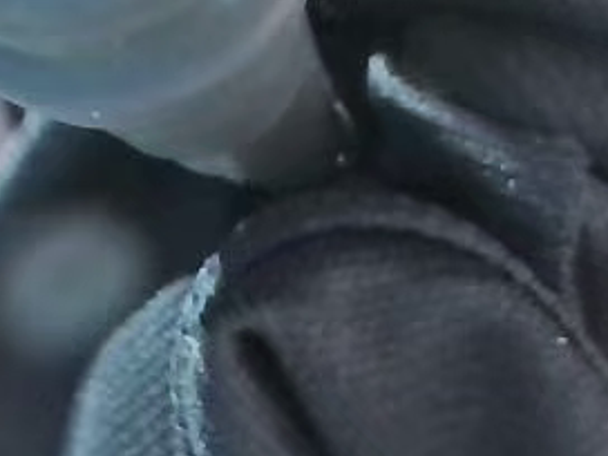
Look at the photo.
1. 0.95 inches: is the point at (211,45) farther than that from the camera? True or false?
True
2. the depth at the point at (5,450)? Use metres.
About 0.077 metres
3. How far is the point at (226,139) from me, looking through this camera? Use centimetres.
About 6.8 centimetres
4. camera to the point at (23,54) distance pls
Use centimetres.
About 5.8 centimetres
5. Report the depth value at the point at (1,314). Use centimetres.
About 7.9 centimetres
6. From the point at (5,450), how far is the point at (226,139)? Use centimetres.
About 3.9 centimetres
